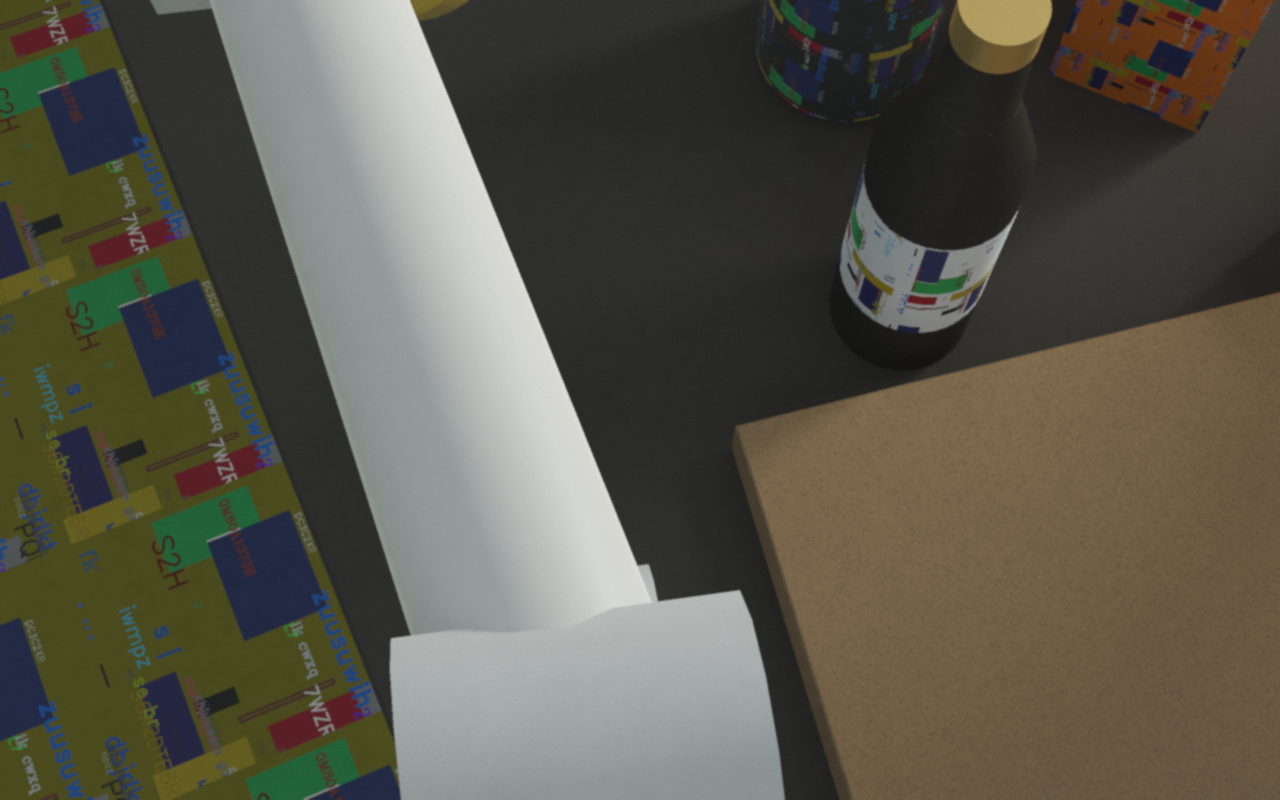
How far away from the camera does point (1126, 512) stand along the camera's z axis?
774 mm

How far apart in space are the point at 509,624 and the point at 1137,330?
49.4 cm

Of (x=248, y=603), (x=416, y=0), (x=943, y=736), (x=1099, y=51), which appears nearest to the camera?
(x=416, y=0)

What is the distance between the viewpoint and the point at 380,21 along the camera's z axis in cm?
47.2

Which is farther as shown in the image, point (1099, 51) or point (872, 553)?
point (1099, 51)

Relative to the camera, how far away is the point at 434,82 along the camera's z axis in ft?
1.543

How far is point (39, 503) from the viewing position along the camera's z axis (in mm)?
1550

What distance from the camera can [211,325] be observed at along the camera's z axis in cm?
161.1

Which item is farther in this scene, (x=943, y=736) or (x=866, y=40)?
(x=866, y=40)

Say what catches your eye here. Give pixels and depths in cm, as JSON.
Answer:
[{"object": "bottle", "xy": [940, 190], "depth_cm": 68.5}]

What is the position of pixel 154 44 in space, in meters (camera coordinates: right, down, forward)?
(-0.218, -0.160, 0.874)

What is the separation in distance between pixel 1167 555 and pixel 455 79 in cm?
37.1

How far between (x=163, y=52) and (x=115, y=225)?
80.4 centimetres

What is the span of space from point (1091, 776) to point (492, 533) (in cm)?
41.9

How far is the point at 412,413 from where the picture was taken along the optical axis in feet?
1.326

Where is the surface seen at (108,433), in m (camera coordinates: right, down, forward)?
(-0.431, 0.027, 1.573)

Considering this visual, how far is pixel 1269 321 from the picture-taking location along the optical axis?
0.806 meters

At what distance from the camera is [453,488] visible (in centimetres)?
39.2
